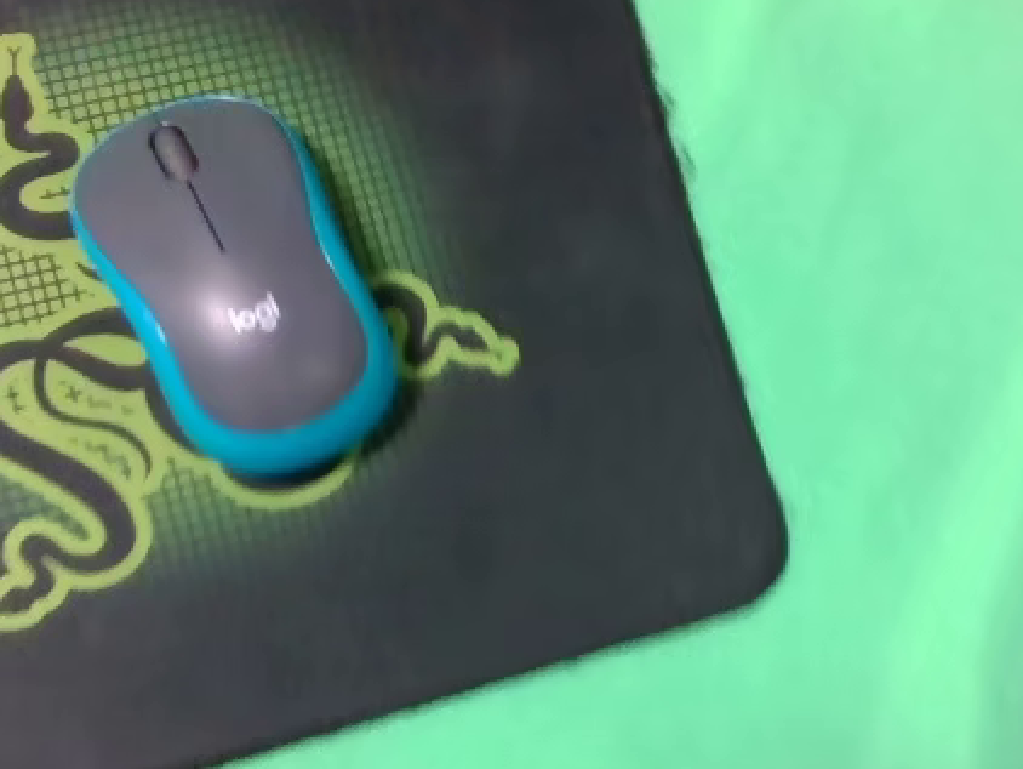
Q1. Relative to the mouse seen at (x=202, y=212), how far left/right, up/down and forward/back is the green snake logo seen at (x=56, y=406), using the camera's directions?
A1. 1.6 inches to the left, 1.6 inches down, 0.9 inches forward

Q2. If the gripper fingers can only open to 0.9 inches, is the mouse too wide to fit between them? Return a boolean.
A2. True

